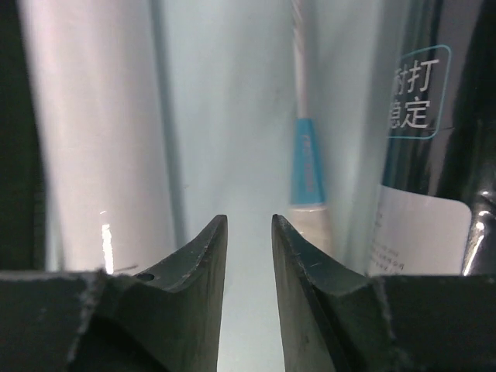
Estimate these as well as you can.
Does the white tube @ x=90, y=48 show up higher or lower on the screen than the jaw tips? In the camera image, the white tube @ x=90, y=48 appears higher than the jaw tips.
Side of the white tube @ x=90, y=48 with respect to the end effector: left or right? Left, judging by the image.
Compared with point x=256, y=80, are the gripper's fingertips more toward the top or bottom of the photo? The gripper's fingertips are closer to the bottom edge than point x=256, y=80.
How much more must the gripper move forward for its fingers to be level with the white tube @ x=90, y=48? It's 12.9cm.
